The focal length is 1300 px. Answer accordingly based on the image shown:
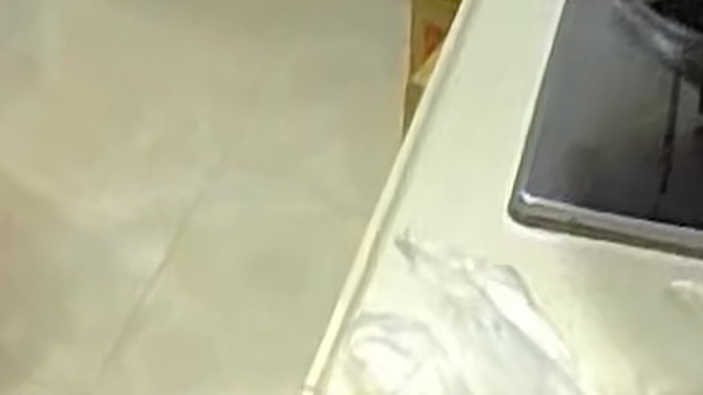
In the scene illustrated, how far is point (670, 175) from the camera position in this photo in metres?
1.00

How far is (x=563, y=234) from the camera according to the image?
0.94 metres

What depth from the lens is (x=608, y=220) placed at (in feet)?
3.06

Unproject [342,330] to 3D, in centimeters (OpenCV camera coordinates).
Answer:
(-0.6, 8.2, 80.5)

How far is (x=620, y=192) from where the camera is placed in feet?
3.37

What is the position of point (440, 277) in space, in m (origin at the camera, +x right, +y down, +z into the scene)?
(0.053, 0.048, 0.787)

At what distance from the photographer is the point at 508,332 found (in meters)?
0.76

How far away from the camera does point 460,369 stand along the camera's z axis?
2.515 feet

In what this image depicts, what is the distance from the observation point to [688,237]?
92.8 centimetres

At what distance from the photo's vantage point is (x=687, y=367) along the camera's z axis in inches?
28.86

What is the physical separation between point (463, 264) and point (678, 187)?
0.30 metres

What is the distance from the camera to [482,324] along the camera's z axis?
77.0 centimetres

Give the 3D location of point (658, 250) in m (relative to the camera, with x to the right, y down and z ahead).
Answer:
(0.219, 0.038, 0.938)
